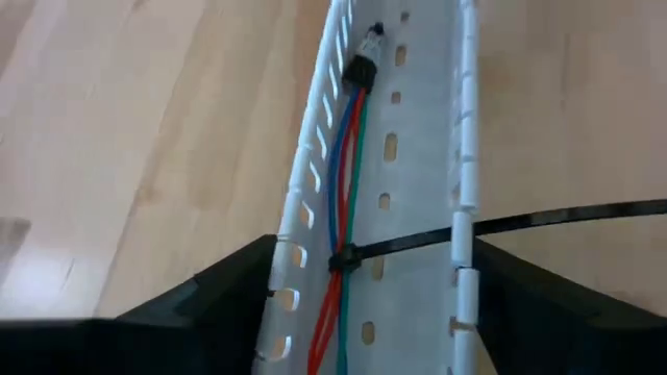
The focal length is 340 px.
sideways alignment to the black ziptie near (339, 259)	0.9 centimetres to the left
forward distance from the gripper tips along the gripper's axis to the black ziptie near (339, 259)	1.3 centimetres
